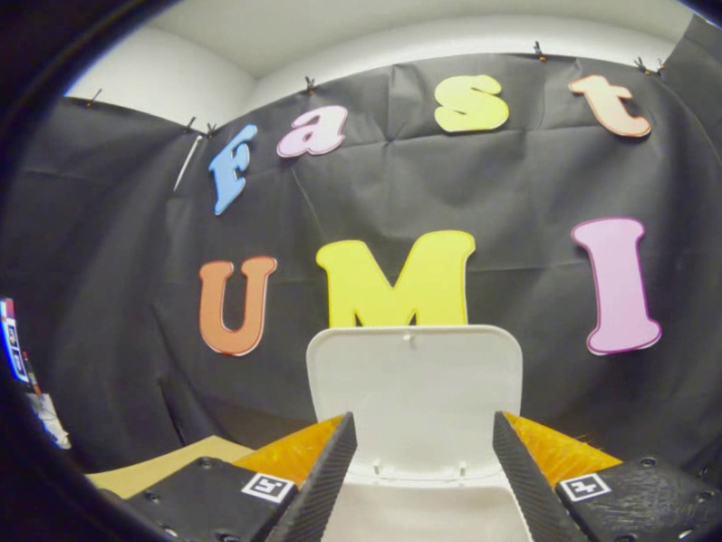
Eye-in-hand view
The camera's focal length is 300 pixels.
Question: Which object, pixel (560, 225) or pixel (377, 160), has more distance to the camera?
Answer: pixel (377, 160)

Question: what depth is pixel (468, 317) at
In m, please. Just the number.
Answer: 0.508

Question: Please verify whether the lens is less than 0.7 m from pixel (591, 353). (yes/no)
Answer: yes

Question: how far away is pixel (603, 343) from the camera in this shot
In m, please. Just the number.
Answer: 0.379

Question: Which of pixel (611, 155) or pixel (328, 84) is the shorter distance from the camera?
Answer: pixel (611, 155)

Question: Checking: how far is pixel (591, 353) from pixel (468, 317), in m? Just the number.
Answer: 0.257

